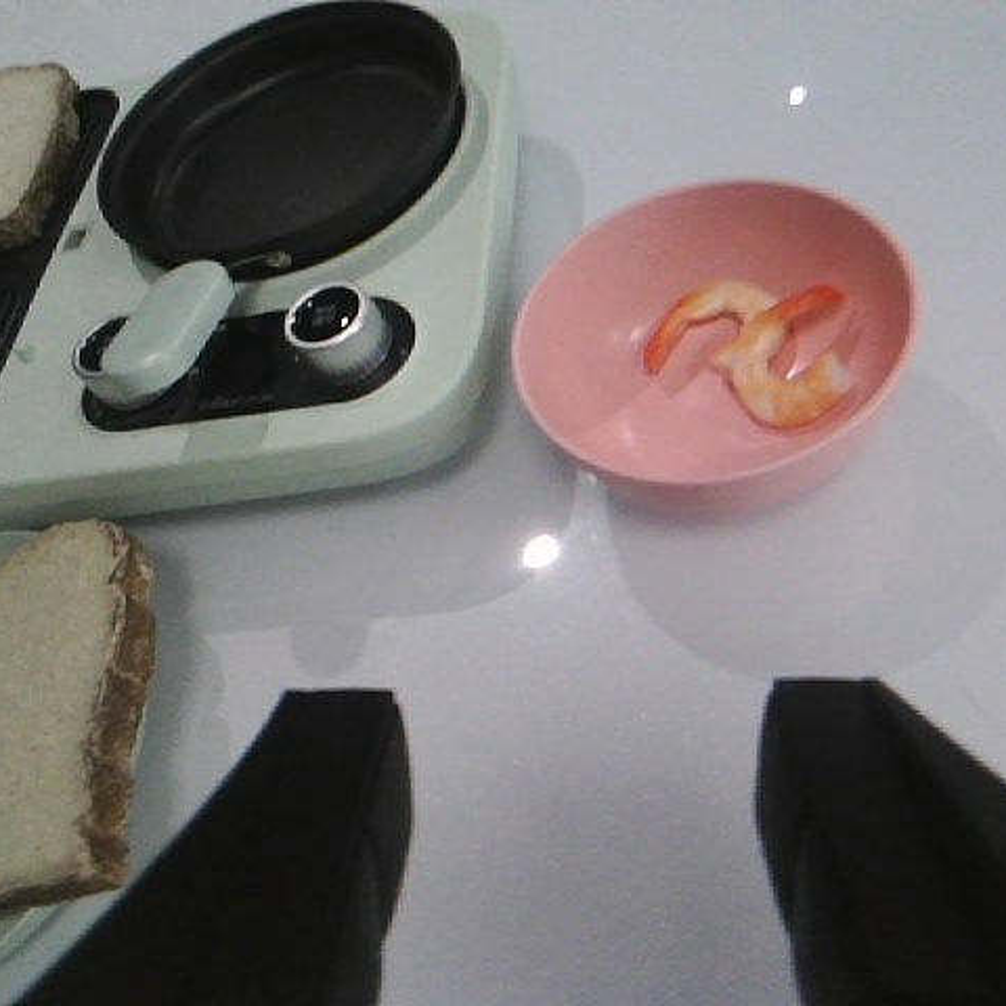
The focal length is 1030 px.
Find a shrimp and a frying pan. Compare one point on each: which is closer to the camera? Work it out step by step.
Shrimp: at (719, 298), depth ≈ 38.9 cm
Frying pan: at (281, 145), depth ≈ 46.4 cm
Compare the depths: 38.9 < 46.4
Closer: shrimp
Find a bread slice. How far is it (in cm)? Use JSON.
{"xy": [22, 795], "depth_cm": 32.2}
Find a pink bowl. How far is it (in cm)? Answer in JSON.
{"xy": [669, 439], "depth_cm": 37.8}
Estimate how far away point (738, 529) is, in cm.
36.0
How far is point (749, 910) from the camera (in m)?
0.29
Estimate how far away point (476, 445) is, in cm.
41.1
